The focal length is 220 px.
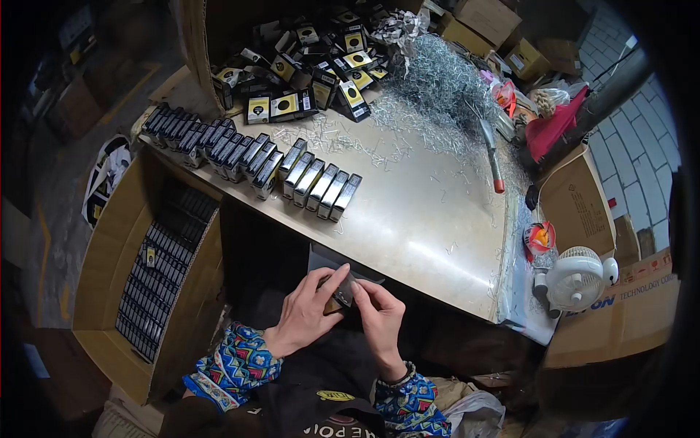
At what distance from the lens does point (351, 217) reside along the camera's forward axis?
405mm

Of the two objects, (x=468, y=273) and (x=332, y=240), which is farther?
(x=468, y=273)

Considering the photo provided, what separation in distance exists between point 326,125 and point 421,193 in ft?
0.841

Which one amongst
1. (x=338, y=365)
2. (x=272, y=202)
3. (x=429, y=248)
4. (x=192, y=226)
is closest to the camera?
(x=272, y=202)

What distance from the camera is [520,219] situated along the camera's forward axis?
0.531m

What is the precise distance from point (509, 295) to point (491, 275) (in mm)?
93

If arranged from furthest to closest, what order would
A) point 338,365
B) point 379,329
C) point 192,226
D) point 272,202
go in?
1. point 192,226
2. point 338,365
3. point 272,202
4. point 379,329

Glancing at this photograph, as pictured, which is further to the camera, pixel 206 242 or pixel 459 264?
pixel 459 264

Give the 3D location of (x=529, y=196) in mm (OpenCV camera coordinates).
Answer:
(602, -85, 553)

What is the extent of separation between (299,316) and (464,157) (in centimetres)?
55.5

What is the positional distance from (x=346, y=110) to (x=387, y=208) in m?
0.241

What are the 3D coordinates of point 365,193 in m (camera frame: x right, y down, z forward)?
(0.036, -0.056, 0.428)

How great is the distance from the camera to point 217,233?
43.2cm

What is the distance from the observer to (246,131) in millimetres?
412

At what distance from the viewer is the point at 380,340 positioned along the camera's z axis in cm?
27.9

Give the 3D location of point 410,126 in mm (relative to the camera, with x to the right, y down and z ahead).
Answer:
(161, -245, 516)

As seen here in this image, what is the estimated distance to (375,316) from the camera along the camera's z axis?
28.5 cm

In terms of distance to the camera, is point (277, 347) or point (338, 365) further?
point (338, 365)

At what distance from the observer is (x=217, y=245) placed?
44.6cm

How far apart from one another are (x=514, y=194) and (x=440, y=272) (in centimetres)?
40.9

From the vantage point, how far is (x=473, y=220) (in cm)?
47.4

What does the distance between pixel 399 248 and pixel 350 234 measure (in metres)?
0.095

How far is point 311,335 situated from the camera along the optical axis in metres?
0.299
